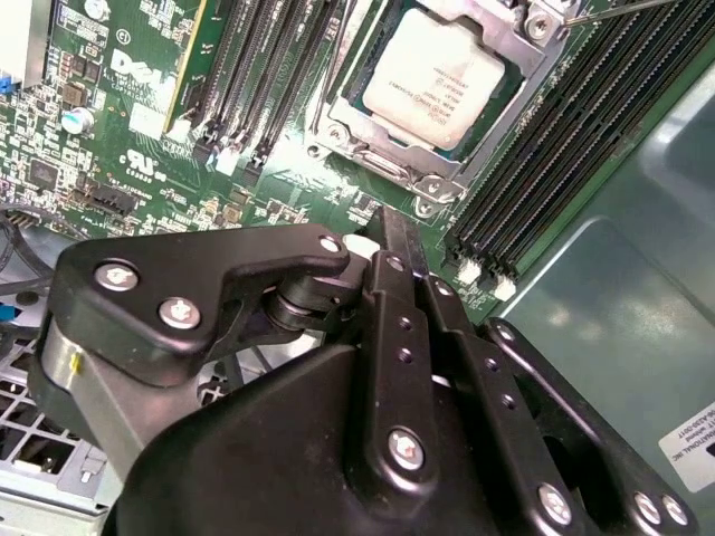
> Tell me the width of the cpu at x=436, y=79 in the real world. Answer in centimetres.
4.4 centimeters
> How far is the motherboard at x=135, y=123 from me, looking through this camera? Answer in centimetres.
18.5 centimeters
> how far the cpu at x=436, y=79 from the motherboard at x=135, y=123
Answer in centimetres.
12.5 centimeters
